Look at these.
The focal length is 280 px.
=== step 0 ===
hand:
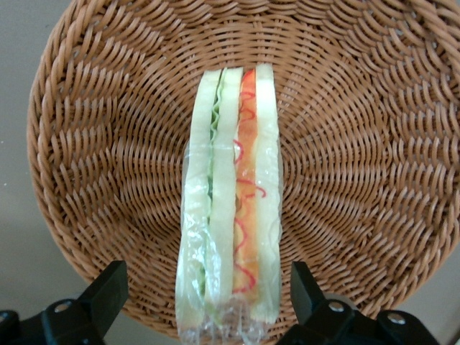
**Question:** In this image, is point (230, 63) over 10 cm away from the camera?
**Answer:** Yes

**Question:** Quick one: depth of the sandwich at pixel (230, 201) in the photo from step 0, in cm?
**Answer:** 13.8 cm

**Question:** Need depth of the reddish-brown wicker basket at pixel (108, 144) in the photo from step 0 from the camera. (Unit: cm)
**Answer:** 21.7 cm

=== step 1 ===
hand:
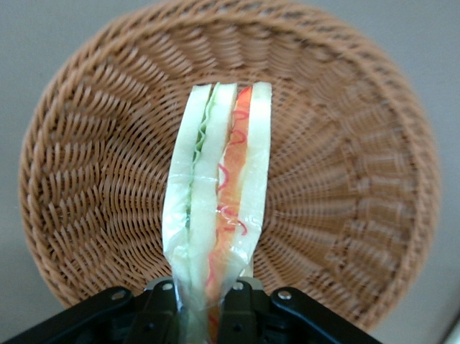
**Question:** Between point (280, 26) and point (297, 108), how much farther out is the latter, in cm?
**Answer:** 5.4 cm

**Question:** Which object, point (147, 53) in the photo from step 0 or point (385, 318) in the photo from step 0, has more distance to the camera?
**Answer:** Point (147, 53) in the photo from step 0

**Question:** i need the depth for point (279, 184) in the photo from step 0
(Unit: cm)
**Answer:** 14.6 cm

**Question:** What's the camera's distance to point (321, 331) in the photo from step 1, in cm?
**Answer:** 8.9 cm

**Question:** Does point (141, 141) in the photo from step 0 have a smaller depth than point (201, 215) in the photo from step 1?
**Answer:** No

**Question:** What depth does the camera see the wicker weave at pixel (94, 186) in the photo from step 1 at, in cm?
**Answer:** 23.0 cm

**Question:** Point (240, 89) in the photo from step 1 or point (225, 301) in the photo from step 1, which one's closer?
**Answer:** Point (225, 301) in the photo from step 1

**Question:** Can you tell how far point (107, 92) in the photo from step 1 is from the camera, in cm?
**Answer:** 19.1 cm

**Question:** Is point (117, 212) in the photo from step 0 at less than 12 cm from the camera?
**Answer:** No

